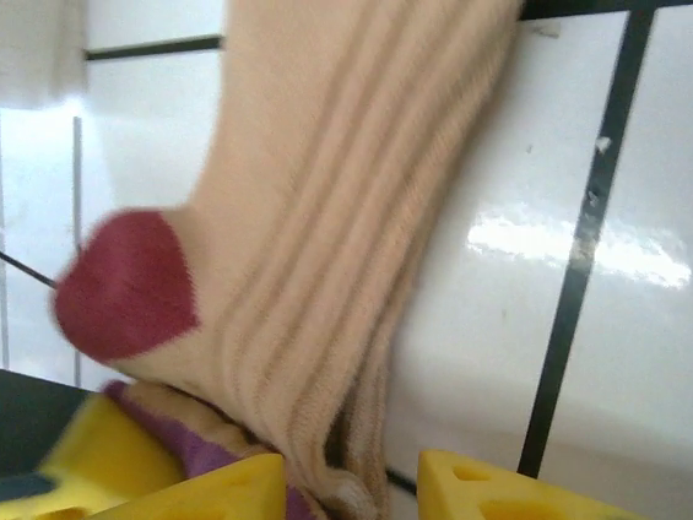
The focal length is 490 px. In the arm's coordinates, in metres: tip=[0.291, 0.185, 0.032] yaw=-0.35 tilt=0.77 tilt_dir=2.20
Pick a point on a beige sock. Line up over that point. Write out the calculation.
Beige sock: at (254, 297)
Where the gripper would land: (412, 443)
Offset right in the image ≈ -0.038 m
Offset up in the image ≈ 0.033 m
Image right, in the arm's axes = (cos(yaw), sin(yaw)) = (cos(-0.35), sin(-0.35)) = (0.939, -0.343)
Image up, in the arm's axes = (-sin(yaw), cos(yaw)) = (0.343, 0.939)
Move = offset right × image right + offset up × image up = -0.038 × (0.939, -0.343) + 0.033 × (0.343, 0.939) = (-0.024, 0.044) m
Goal = tip + move = (0.291, 0.185) + (-0.024, 0.044) = (0.267, 0.229) m
Distance to move = √((-0.024)² + 0.044²) = 0.050 m
Already lined up (within 0.02 m)? 0.050 ≥ 0.02, so no
